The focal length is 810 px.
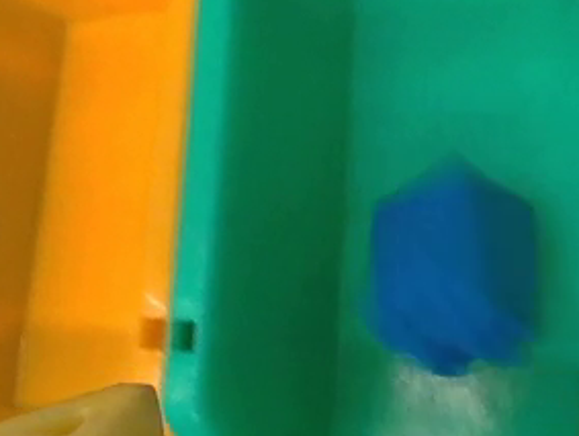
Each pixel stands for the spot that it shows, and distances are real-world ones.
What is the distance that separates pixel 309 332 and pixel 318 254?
22 mm

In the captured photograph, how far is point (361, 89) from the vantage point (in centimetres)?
25.8

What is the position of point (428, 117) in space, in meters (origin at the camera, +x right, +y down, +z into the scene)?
(0.043, -0.031, 0.247)

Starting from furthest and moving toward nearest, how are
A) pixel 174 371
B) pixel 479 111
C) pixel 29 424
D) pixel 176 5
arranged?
1. pixel 479 111
2. pixel 176 5
3. pixel 174 371
4. pixel 29 424

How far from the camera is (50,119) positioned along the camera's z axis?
31.2cm

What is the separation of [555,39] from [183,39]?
111 mm

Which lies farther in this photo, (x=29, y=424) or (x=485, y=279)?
(x=485, y=279)

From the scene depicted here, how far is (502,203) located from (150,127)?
136 millimetres

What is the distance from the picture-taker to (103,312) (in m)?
0.290

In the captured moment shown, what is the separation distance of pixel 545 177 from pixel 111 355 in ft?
0.513

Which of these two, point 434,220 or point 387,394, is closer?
point 434,220

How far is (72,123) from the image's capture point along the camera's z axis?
1.010 ft

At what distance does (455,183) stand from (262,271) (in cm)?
5.3

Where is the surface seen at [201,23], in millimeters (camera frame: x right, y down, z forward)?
(-21, -47, 194)

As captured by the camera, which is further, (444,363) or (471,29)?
(471,29)

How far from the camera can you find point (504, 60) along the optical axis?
0.238 metres

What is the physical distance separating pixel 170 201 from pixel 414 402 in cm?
9.7

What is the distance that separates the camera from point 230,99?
19.3cm

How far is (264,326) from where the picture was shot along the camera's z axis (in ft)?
0.674

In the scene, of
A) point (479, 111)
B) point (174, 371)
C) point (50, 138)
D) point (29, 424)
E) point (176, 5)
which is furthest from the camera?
point (50, 138)

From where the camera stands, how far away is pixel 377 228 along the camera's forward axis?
0.216 metres

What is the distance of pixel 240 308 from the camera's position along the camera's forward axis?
19.5cm

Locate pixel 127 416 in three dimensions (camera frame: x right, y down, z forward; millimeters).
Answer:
(-16, 20, 87)
